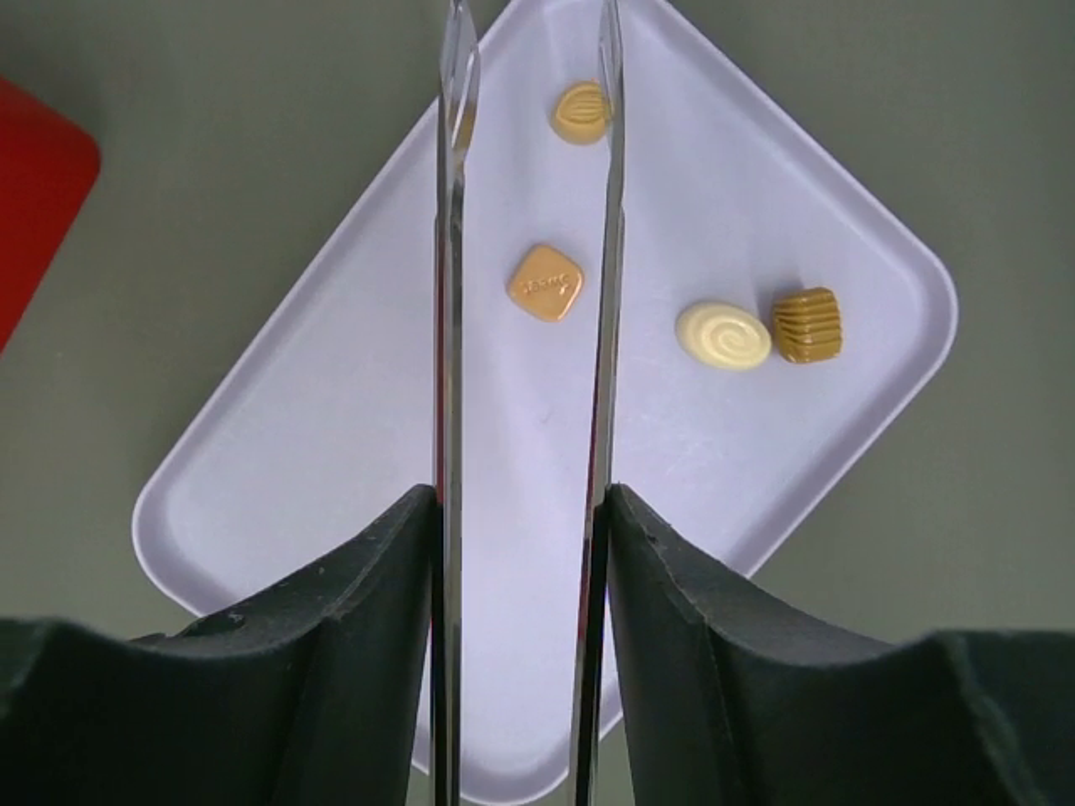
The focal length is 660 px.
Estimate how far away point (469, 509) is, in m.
0.28
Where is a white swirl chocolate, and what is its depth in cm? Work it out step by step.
Pixel: (723, 333)
Edges: (676, 324), (770, 347)
Apparent span = √((770 - 676)² + (347 - 324)²) = 97 px
Actual span ≈ 3.9 cm
Depth = focal length × actual span / apparent span = 660 × 3.9 / 97 = 26.5 cm
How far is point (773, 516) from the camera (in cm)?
28.7
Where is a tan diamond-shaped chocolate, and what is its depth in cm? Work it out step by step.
Pixel: (546, 282)
Edges: (527, 311), (565, 254)
Apparent span = √((565 - 527)² + (311 - 254)²) = 69 px
Actual span ≈ 2.7 cm
Depth = focal length × actual span / apparent span = 660 × 2.7 / 69 = 25.8 cm
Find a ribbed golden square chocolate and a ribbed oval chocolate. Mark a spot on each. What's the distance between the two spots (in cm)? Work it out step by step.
Ribbed golden square chocolate: at (807, 324), depth ≈ 25.3 cm
Ribbed oval chocolate: at (583, 113), depth ≈ 24.9 cm
Gap across the image ≈ 11.8 cm
Depth gap = 25.3 - 24.9 = 0.4 cm
Total distance = √(gap across the image² + depth gap²) = √(11.8² + 0.4²) = 11.8 cm
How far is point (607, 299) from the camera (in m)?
0.27
